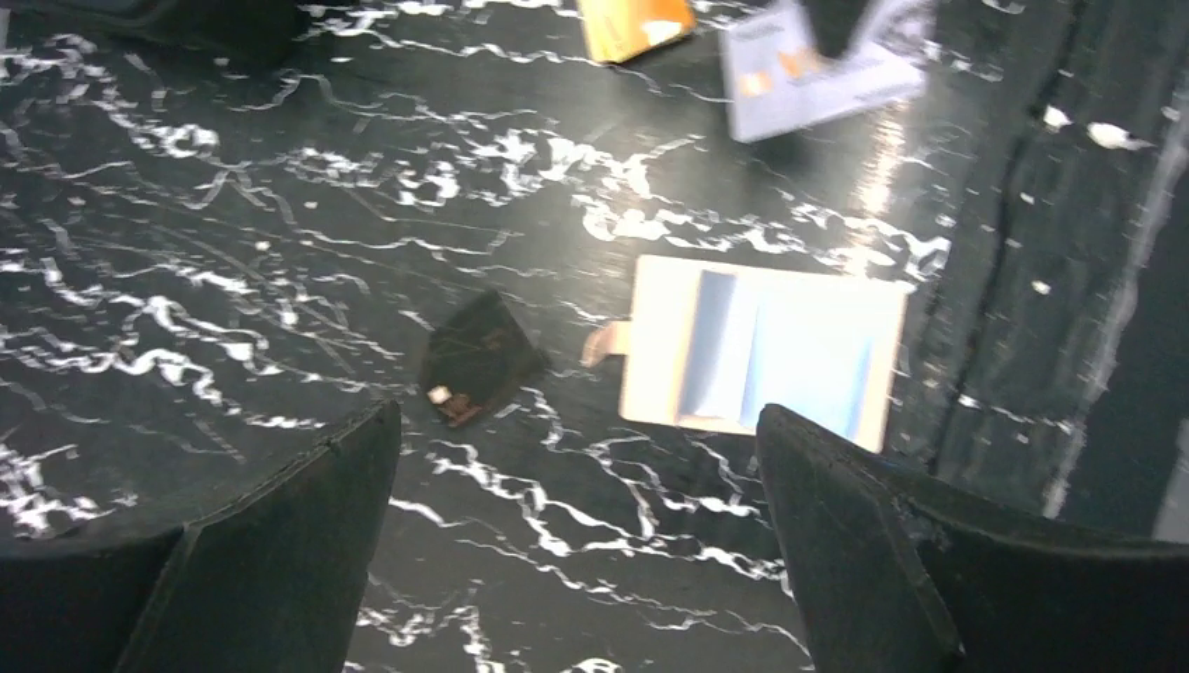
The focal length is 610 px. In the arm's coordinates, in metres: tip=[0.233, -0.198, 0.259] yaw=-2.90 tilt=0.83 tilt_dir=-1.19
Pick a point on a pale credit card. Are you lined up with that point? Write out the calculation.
Pale credit card: at (794, 90)
Where the gripper would land if lowered vertically: (636, 350)
Gap right in the image ≈ 0.075 m
Gap up in the image ≈ 0.122 m
Image right, in the arm's axes = (cos(yaw), sin(yaw)) = (cos(-2.90), sin(-2.90)) = (-0.971, -0.239)
Image up, in the arm's axes = (-sin(yaw), cos(yaw)) = (0.239, -0.971)
Move = gap right × image right + gap up × image up = 0.075 × (-0.971, -0.239) + 0.122 × (0.239, -0.971) = (-0.044, -0.136) m
Goal = tip + move = (0.233, -0.198) + (-0.044, -0.136) = (0.189, -0.334) m
Distance to move = √((-0.044)² + (-0.136)²) = 0.143 m
Lined up (within 0.02 m)? 0.143 ≥ 0.02, so no
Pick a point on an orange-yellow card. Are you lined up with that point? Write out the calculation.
Orange-yellow card: at (630, 27)
Where the gripper would land if lowered vertically: (636, 350)
Gap right in the image ≈ -0.004 m
Gap up in the image ≈ 0.200 m
Image right, in the arm's axes = (cos(yaw), sin(yaw)) = (cos(-2.90), sin(-2.90)) = (-0.971, -0.239)
Image up, in the arm's axes = (-sin(yaw), cos(yaw)) = (0.239, -0.971)
Move = gap right × image right + gap up × image up = -0.004 × (-0.971, -0.239) + 0.200 × (0.239, -0.971) = (0.052, -0.193) m
Goal = tip + move = (0.233, -0.198) + (0.052, -0.193) = (0.285, -0.391) m
Distance to move = √(0.052² + (-0.193)²) = 0.200 m
Lined up (within 0.02 m)? 0.200 ≥ 0.02, so no
